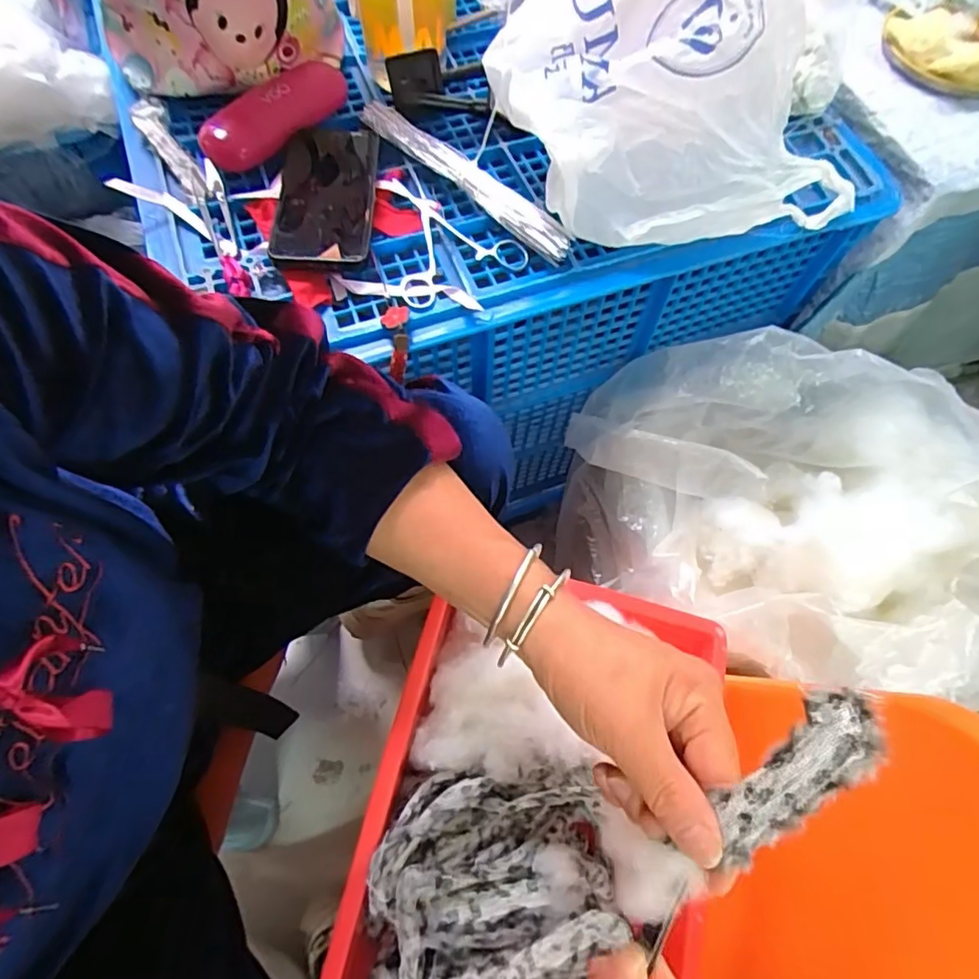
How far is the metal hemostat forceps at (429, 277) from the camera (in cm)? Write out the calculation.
Edges: (383, 177), (521, 272)
Actual span: about 14.4 cm
Span in pixels = sqrt((521 - 383)^2 + (272 - 177)^2) = 168 px
Focal length: about 570 px
Depth = focal length * actual span / span in pixels = 570 * 14.4 / 168 = 48.9 cm
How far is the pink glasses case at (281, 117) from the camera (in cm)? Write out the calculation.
Edges: (208, 159), (339, 69)
Actual span: about 14.3 cm
Span in pixels = sqrt((339 - 208)^2 + (159 - 69)^2) = 159 px
Depth = focal length * actual span / span in pixels = 570 * 14.3 / 159 = 51.3 cm
